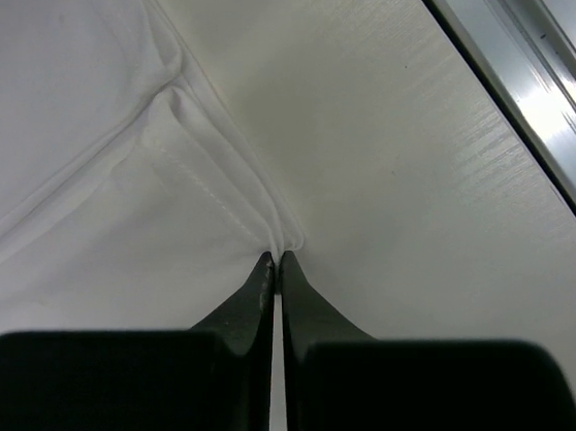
(1) Can you tell me which is farther away, pixel [14, 56] or pixel [123, 303]?
Solution: Pixel [123, 303], it's more distant.
(2) How much distance separates the camera from pixel [369, 172] (millimetres)?
Solution: About 136 mm from the camera.
(3) Depth check: is pixel [440, 59] in front of pixel [99, 317] from the camera's point of view? Reply YES or NO.
Solution: YES.
(4) Is pixel [121, 153] less than 100 mm away from where the picture was taken? Reply YES or NO.
Solution: NO.
(5) Give me the range from the camera to pixel [216, 267]. Use millimetres.
Solution: 166 mm from the camera.
